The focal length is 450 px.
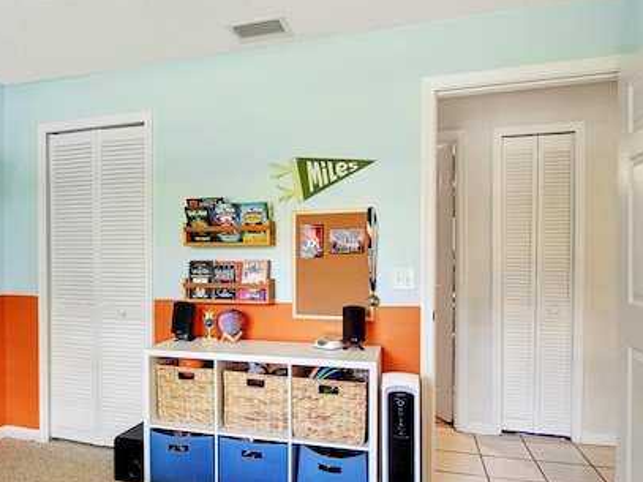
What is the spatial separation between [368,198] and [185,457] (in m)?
1.64

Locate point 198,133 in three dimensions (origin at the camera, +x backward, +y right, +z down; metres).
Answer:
(-2.67, -0.75, -0.65)

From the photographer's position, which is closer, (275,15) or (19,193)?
(275,15)

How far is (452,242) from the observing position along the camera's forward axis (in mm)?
3477

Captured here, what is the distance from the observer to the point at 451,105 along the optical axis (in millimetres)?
3410

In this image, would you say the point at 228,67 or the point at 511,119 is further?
the point at 511,119

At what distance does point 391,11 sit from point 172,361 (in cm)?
212

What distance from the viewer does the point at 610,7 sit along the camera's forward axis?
230 cm

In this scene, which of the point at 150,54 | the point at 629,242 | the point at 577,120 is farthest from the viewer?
the point at 577,120

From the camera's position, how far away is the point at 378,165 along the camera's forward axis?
96.7 inches

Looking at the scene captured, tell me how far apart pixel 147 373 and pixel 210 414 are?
40 centimetres

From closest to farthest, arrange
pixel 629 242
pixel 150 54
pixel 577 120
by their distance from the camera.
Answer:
pixel 629 242 → pixel 150 54 → pixel 577 120

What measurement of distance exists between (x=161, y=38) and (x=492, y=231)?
2528 mm

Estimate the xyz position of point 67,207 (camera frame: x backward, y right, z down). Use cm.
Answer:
(-285, -172, -23)

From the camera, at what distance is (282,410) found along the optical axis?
7.05 feet

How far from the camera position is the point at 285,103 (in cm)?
256

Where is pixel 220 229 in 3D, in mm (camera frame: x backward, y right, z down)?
(-2514, -584, -63)

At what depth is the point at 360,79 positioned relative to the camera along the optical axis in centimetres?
249

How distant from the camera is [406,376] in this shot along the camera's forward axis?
7.17 ft

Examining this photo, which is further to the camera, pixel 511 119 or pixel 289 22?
pixel 511 119

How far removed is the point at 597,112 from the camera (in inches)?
129

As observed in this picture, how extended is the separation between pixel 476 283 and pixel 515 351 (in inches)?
21.4

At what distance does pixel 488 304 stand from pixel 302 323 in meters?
1.57
